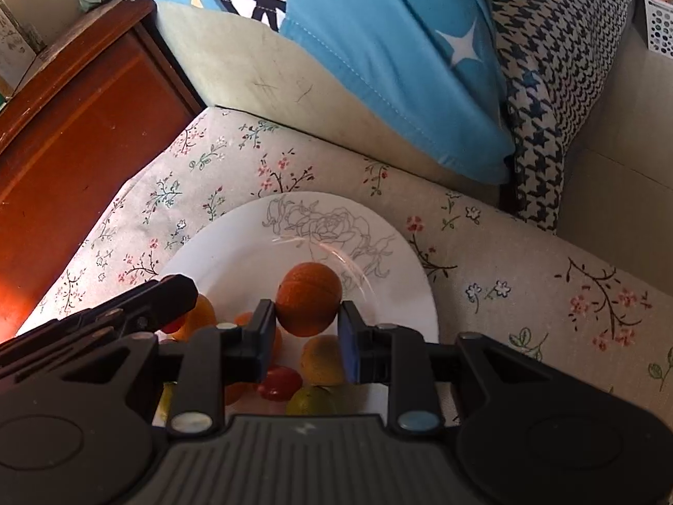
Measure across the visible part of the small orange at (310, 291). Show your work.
Actual size ≈ 2.9 cm
Edge pixels: (296, 336), (319, 263)
Apparent size = √((319 - 296)² + (336 - 263)²) = 77 px
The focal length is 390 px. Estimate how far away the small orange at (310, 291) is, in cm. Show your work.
Distance = focal length × actual size / apparent size = 390 × 2.9 / 77 = 14.7 cm
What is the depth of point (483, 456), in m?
0.045
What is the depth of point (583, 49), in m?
0.309
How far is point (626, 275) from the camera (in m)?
0.147
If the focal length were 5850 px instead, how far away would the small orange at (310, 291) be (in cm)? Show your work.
Distance = focal length × actual size / apparent size = 5850 × 2.9 / 77 = 220.3 cm
